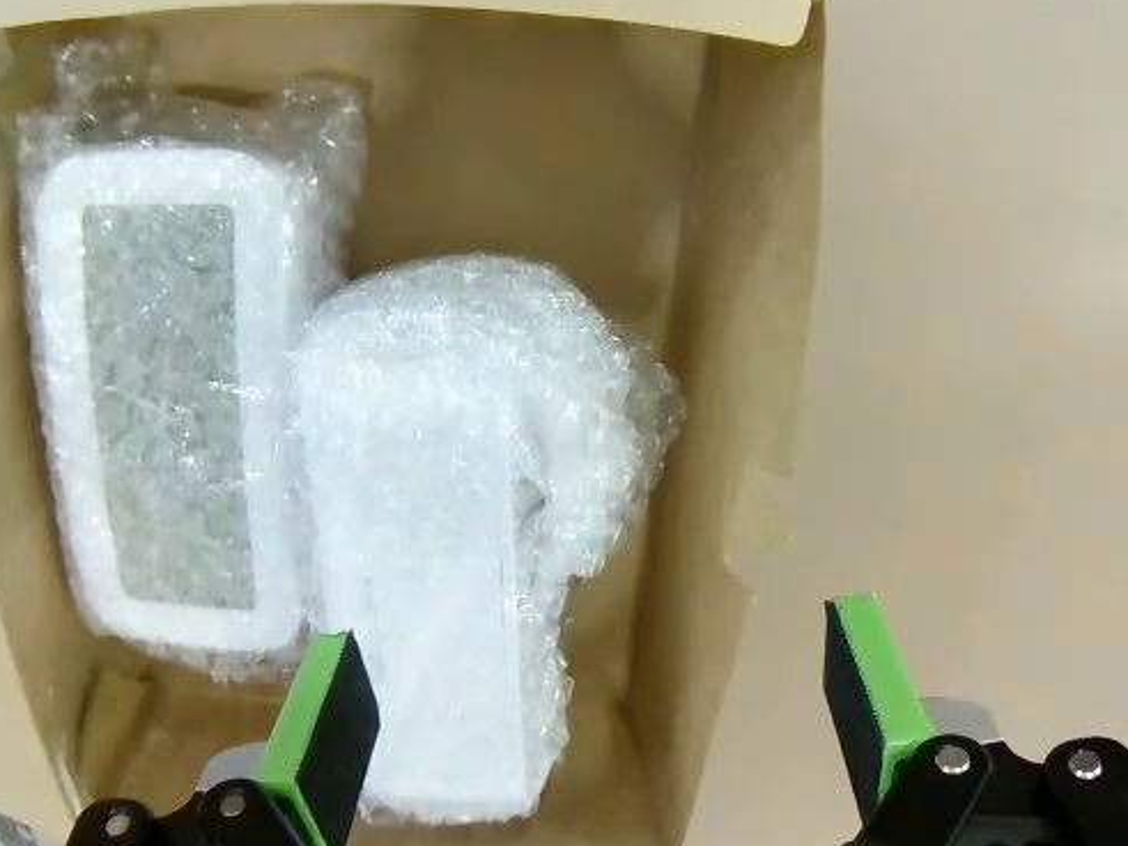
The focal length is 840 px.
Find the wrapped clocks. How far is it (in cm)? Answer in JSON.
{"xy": [451, 529], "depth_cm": 17.3}
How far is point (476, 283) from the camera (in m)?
0.171
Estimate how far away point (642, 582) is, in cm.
28.3
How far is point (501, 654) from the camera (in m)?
0.184
